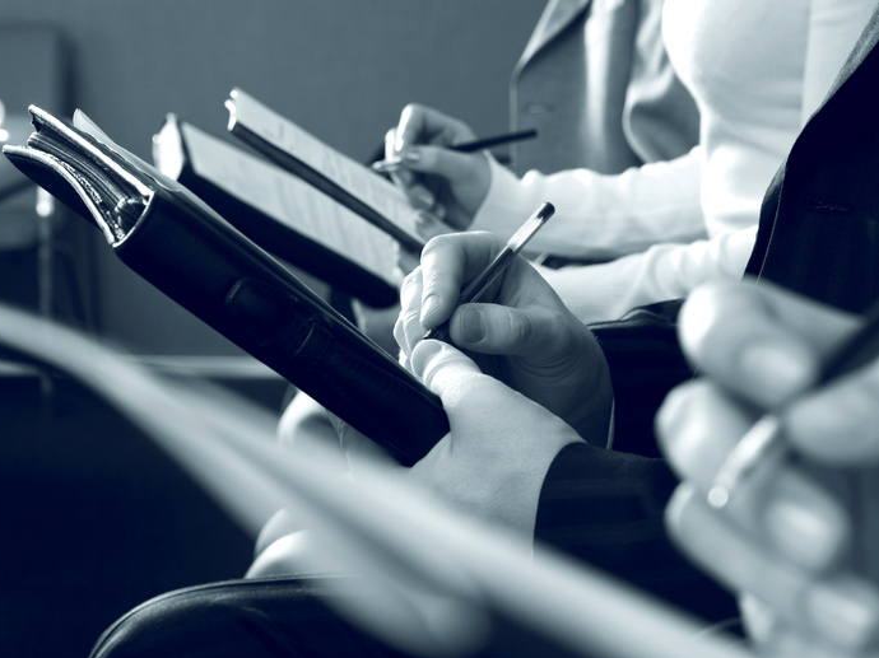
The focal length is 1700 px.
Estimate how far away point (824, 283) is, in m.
0.812
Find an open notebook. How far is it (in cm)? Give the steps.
Pixel: (229, 283)
Opposite edges: (31, 115), (436, 439)
Apparent size = √((436 - 31)² + (439 - 115)²) = 519 px
Actual size ≈ 22.0 cm
Depth = focal length × actual size / apparent size = 1700 × 22.0 / 519 = 72.1 cm
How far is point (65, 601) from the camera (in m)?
1.512
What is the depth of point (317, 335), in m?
0.720
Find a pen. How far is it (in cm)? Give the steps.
Pixel: (463, 148)
Opposite edges: (372, 168), (536, 131)
Apparent size = √((536 - 372)² + (168 - 131)²) = 168 px
Actual size ≈ 12.5 cm
Depth = focal length × actual size / apparent size = 1700 × 12.5 / 168 = 126.5 cm
